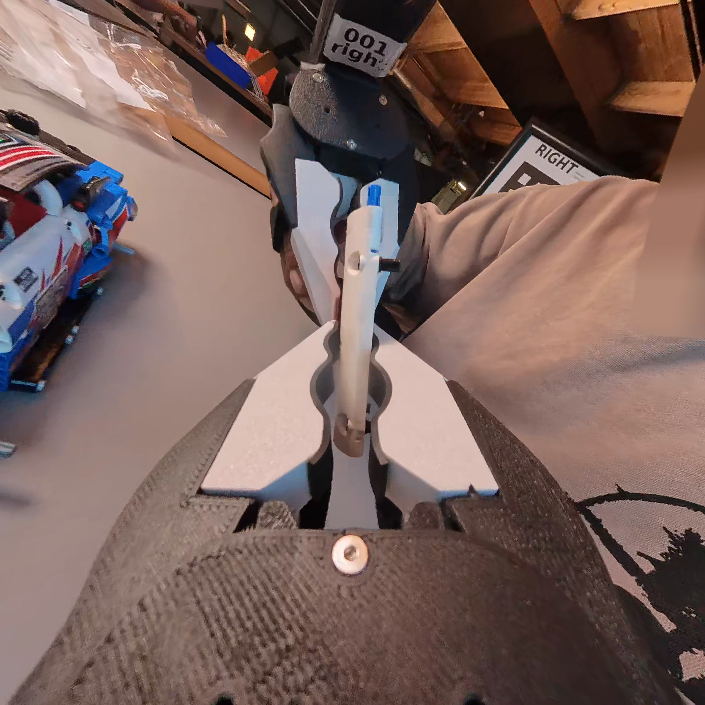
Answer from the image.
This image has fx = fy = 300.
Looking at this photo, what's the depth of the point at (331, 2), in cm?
14.0 cm, roughly.
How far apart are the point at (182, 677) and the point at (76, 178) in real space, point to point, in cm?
About 25.4 cm, straight-line.
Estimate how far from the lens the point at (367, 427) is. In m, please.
Maybe 0.211 m.
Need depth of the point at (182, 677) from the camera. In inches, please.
About 1.5 in.
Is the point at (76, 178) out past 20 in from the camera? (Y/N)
N
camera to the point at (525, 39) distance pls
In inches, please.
124.1 in from the camera.
